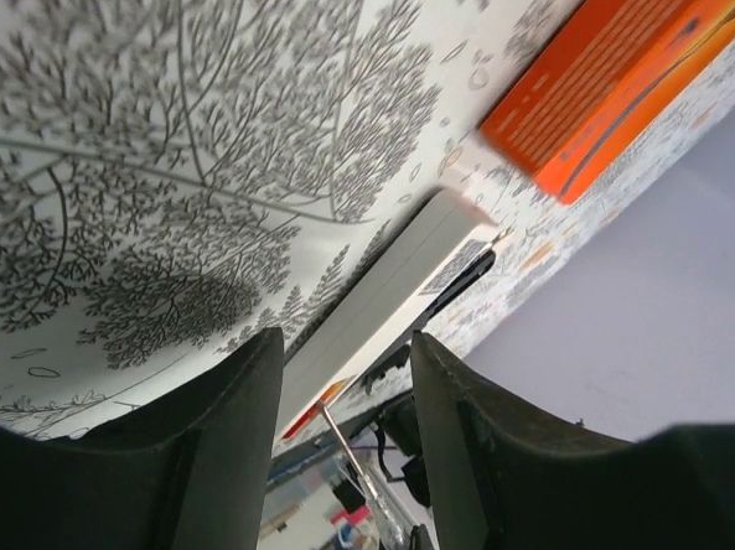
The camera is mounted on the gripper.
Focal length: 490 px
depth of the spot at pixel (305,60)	8.5 cm
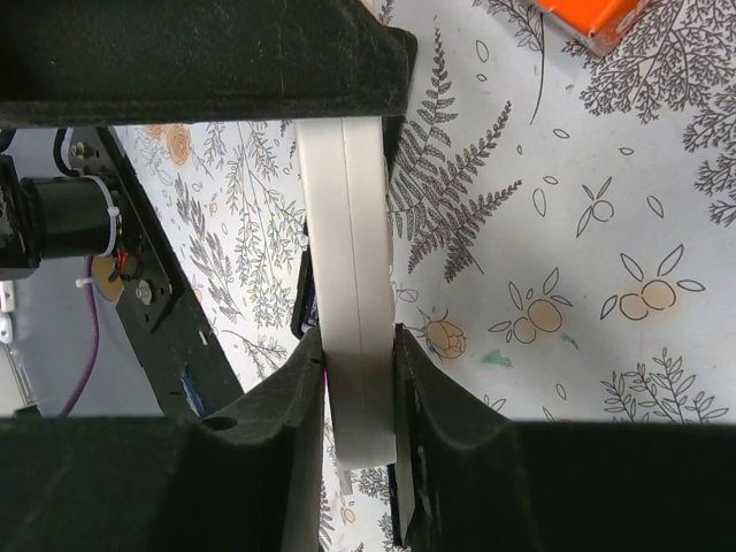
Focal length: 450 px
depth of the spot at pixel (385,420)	13.1 cm
